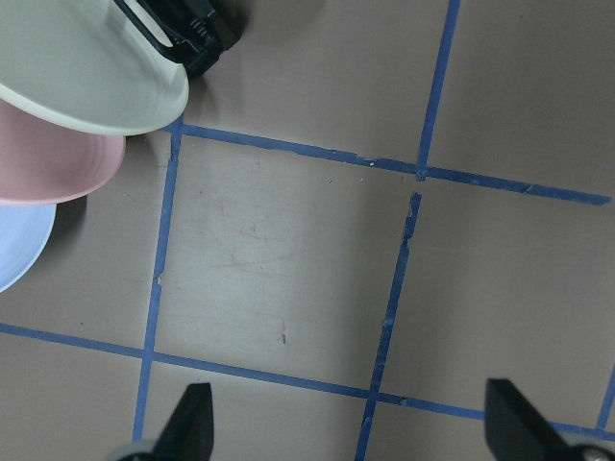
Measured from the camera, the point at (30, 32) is 332 millimeters away.
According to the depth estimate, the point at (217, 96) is 425 millimeters from the camera.
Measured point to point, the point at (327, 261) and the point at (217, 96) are 192 millimeters apart.
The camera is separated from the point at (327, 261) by 446 millimeters.
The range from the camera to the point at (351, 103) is 421 millimeters.
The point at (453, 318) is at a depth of 450 millimeters.
